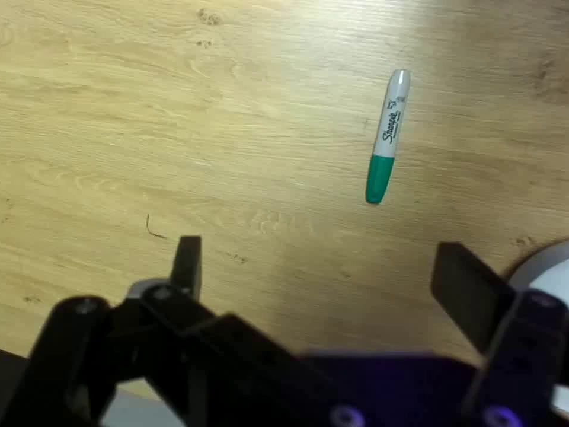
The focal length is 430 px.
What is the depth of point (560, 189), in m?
0.430
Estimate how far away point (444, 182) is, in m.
0.456
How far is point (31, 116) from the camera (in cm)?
55.9
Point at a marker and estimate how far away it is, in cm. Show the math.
Location: (391, 119)
Edges: (372, 203), (402, 69)
Apparent size = sqrt((402 - 372)**2 + (203 - 69)**2) = 137 px
Physical size ~ 14.0 cm
Distance = focal length * physical size / apparent size = 430 * 14.0 / 137 = 43.9 cm
